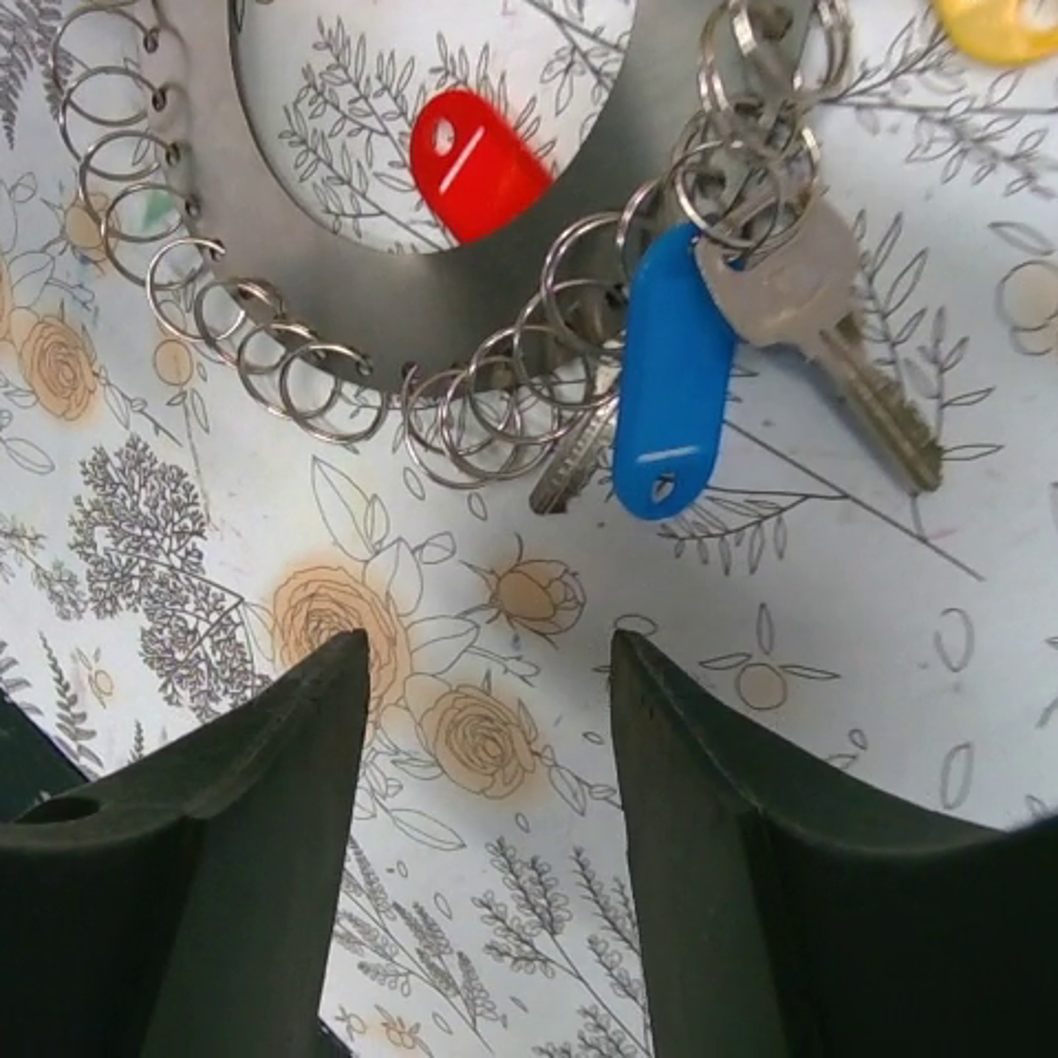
Starting at the middle of the photo, does the path to the yellow tag located at (x=990, y=42) head away from or towards the right border?
towards
After rotating the image 180 degrees, does the yellow tag located at (x=990, y=42) appear to the left of the red tag located at (x=477, y=175)?
yes
If the photo were cut vertically halfway between the blue tag located at (x=677, y=362) and the red tag located at (x=477, y=175), would the red tag located at (x=477, y=175) be on the right or left piece?
left
